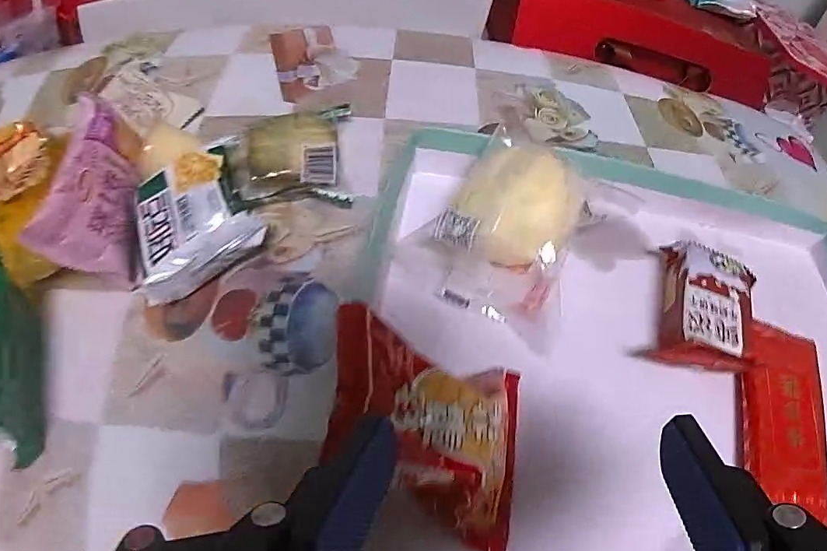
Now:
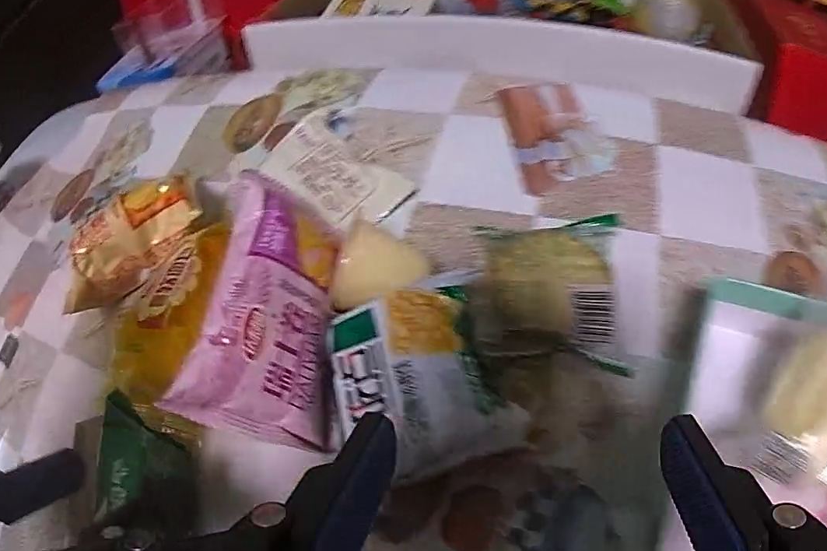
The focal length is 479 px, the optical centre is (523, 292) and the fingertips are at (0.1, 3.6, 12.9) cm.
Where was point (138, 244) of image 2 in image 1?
out of view
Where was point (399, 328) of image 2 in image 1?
[181, 178]
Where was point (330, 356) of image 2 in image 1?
[135, 208]
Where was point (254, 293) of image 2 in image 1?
[86, 162]
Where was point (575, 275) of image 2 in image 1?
[309, 138]
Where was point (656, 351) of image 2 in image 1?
[376, 192]
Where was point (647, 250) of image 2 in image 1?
[374, 128]
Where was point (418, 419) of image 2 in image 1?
[189, 227]
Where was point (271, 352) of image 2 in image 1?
[95, 200]
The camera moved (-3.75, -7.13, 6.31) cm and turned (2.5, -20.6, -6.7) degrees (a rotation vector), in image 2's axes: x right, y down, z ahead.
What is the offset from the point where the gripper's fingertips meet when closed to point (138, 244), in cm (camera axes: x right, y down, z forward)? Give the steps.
Match in image 1: out of view, so can't triangulate
Depth by eye ≈ 18.4 cm
Right of the camera ≈ -19.5 cm
Down from the camera ≈ -2.4 cm
From the fingertips = (right, down, depth) - fingertips = (-19.5, -2.4, 18.4) - (0.1, 3.6, 12.9) = (-19.6, -6.0, 5.5) cm
Would the fingertips close on that exact spot? no
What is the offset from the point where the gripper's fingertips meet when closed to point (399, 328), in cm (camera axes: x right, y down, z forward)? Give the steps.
Match in image 1: (181, 178)
Lens distortion: too large to triangulate
Depth by eye ≈ 16.1 cm
Right of the camera = (x - centre x) · depth / focal length = (399 - 523) · 16.1 / 479 = -4.2 cm
Down from the camera = (y - centre y) · depth / focal length = (328 - 292) · 16.1 / 479 = 1.2 cm
From the fingertips = (right, down, depth) - fingertips = (-4.2, 1.2, 16.1) - (0.1, 3.6, 12.9) = (-4.3, -2.4, 3.2) cm
Would the fingertips close on that exact spot? no
